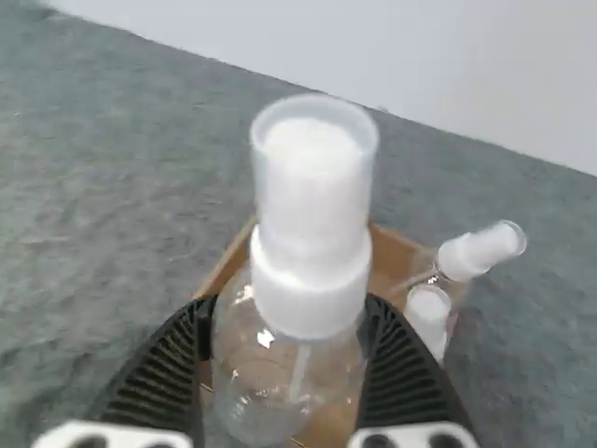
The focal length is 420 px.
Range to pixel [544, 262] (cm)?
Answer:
45 cm.
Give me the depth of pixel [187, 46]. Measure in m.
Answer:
0.57 m.
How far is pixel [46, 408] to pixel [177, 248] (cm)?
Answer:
16 cm.
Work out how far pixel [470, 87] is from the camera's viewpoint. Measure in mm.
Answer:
509 mm.
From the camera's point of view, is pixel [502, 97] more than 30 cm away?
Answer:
Yep.
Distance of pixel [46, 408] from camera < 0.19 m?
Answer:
Nope.
